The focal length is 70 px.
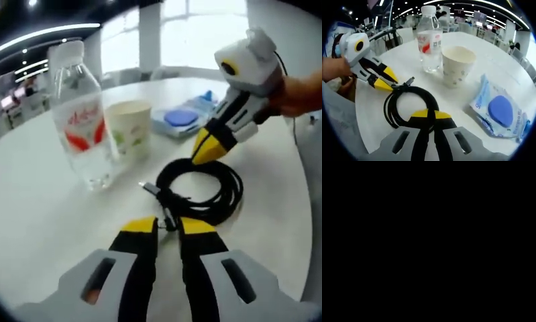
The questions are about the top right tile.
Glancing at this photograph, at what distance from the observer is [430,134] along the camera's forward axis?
0.101 meters

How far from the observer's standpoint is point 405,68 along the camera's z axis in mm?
231

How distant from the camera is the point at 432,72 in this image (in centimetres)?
20.7

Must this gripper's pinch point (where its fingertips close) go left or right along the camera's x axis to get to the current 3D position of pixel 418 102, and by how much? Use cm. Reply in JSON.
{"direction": "left", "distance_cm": 3.6}

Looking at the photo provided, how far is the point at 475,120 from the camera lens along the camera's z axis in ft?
0.344

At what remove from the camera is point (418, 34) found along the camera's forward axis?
0.138m

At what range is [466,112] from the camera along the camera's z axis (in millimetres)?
121

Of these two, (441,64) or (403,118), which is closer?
(403,118)

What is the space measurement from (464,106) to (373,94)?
9.61 inches

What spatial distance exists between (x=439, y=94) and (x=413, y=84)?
7.0cm

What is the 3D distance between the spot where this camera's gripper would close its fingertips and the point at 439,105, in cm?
1.3

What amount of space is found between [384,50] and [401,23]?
13.353ft

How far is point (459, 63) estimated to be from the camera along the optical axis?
10.6 cm

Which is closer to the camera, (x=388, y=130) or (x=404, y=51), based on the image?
(x=388, y=130)

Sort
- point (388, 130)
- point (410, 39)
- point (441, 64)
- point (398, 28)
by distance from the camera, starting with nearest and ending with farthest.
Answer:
point (388, 130), point (441, 64), point (410, 39), point (398, 28)

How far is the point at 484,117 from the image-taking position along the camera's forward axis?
0.307 feet

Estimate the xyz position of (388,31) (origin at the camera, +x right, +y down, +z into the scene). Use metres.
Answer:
(-0.309, -0.354, 0.369)

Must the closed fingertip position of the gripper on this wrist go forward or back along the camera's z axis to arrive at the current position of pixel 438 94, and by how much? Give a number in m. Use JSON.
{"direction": "forward", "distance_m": 0.029}

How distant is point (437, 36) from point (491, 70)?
0.800 ft

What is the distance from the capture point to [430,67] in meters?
0.192

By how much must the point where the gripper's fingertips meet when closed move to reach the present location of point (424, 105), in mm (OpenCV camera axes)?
(-23, -2, 13)

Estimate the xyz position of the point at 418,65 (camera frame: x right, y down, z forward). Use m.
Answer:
(-0.041, -0.047, 0.236)

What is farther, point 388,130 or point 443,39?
point 443,39

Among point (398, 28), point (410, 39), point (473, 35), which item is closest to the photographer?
point (473, 35)

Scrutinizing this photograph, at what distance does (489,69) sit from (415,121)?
29.9 cm

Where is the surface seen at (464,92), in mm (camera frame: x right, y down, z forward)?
(80, 30, 155)

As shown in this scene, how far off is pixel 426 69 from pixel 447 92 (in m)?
0.087
